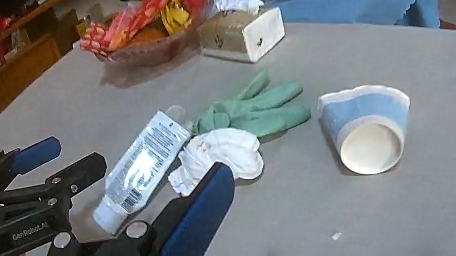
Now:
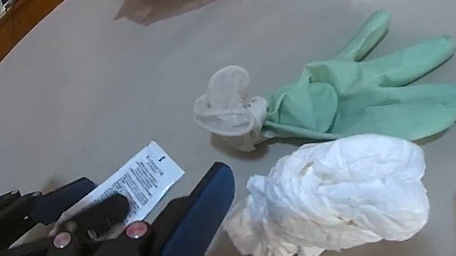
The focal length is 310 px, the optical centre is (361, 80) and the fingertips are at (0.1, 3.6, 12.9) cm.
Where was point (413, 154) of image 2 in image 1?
[247, 135]
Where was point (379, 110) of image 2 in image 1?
[247, 122]
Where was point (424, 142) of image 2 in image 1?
[269, 138]
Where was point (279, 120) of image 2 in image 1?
[198, 131]
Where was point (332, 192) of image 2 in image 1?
[209, 151]
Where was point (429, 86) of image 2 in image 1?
[276, 109]
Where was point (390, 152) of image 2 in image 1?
[235, 134]
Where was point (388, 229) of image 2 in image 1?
[235, 170]
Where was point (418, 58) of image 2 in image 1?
[276, 95]
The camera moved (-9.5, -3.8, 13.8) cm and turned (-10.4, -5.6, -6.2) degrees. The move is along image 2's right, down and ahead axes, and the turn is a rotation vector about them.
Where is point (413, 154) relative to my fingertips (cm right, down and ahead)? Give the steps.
Same point in image 1: (247, 135)
Lens distortion: too large to triangulate
Depth by eye ≈ 12.3 cm
Right of the camera = (x − centre x) × depth / focal length = (413 − 361) × 12.3 / 310 = 2.1 cm
Down from the camera = (y − centre y) × depth / focal length = (154 − 80) × 12.3 / 310 = 2.9 cm
Offset = (right, down, depth) − fingertips = (2.1, 2.9, 12.3) − (0.1, 3.6, 12.9) = (2.0, -0.7, -0.6) cm
Between the fingers? yes
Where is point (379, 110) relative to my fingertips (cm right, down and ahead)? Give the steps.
Same point in image 1: (247, 122)
Lens distortion: too large to triangulate
Depth by eye ≈ 16.2 cm
Right of the camera = (x − centre x) × depth / focal length = (379 − 361) × 16.2 / 310 = 0.9 cm
Down from the camera = (y − centre y) × depth / focal length = (110 − 80) × 16.2 / 310 = 1.6 cm
Offset = (right, down, depth) − fingertips = (0.9, 1.6, 16.2) − (0.1, 3.6, 12.9) = (0.8, -2.0, 3.3) cm
Between the fingers? no
